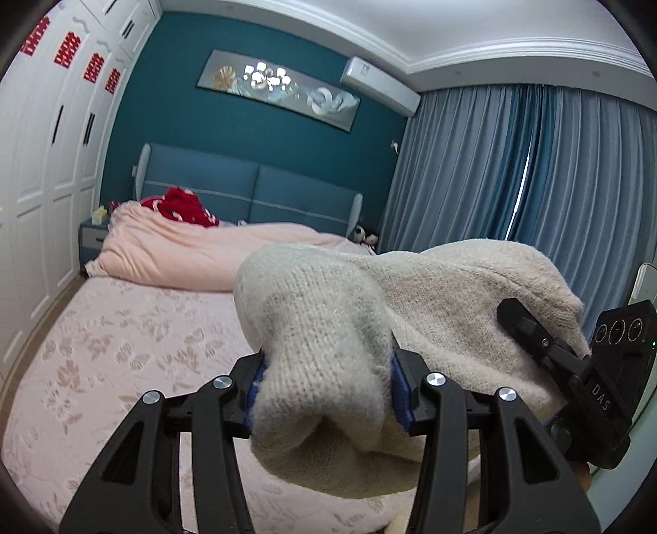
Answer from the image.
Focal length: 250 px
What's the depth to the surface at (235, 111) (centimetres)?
approximately 167.0 cm

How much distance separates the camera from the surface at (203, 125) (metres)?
approximately 1.592 m

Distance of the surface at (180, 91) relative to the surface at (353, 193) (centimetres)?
approximately 183.2 cm

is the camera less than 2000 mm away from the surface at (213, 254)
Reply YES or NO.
YES

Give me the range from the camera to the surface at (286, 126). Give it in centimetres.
approximately 189.5 cm

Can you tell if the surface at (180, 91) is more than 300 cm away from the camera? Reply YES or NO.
NO

